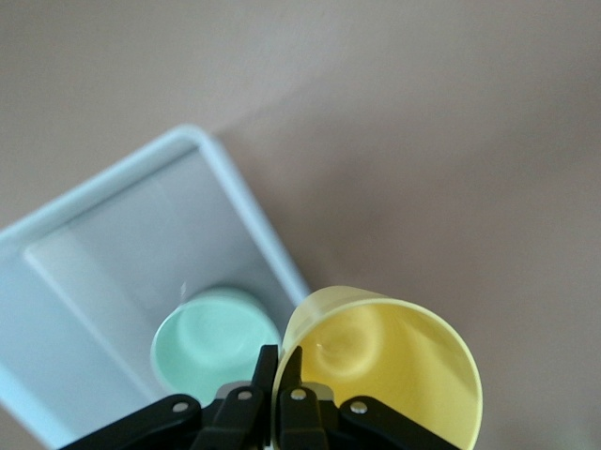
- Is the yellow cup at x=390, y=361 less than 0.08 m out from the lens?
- No.
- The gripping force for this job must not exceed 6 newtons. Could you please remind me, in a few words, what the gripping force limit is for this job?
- 6 newtons at most
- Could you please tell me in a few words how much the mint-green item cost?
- Sorry, I can't tell from the photo.
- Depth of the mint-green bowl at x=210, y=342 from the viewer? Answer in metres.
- About 0.392 m.
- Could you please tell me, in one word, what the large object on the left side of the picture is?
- Bin
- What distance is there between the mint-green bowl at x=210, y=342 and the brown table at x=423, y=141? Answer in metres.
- About 0.302 m.
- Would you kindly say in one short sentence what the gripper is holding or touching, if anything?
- The gripper is holding a yellow cup by its rim.
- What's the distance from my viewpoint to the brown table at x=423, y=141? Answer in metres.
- About 0.350 m.
